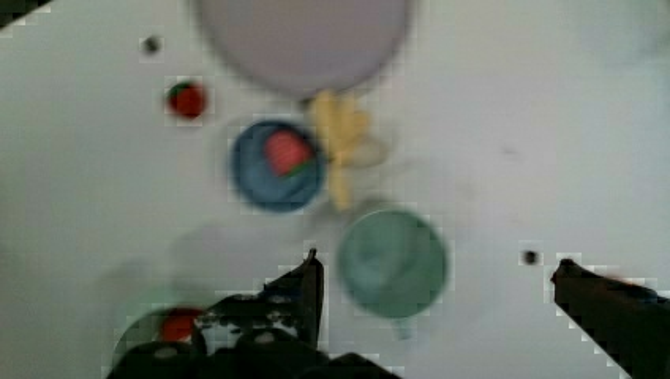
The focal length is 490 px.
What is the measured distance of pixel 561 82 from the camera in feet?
1.86

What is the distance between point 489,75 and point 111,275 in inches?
19.47

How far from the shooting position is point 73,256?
0.56 metres

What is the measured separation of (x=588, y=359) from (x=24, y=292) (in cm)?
64.7

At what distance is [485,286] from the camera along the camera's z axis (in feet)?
1.82

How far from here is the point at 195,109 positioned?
0.57 metres

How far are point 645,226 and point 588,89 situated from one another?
0.17m

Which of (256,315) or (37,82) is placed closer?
(256,315)

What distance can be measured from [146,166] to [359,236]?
261 mm

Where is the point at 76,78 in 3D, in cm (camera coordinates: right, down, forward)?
(-31.4, -12.5, 57.6)

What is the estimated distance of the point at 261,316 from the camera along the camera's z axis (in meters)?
0.11

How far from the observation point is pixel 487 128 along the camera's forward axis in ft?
1.85

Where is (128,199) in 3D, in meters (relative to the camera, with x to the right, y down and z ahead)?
(-0.248, 0.018, 0.567)

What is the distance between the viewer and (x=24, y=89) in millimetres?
577

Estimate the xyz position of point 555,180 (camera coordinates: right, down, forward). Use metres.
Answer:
(0.243, -0.004, 0.560)

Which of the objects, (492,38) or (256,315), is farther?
(492,38)

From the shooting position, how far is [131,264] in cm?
56.2

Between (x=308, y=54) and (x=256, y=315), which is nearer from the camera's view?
(x=256, y=315)

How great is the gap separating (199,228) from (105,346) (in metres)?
0.17

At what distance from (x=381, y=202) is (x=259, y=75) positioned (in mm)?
205

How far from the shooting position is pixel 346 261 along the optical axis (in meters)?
0.55
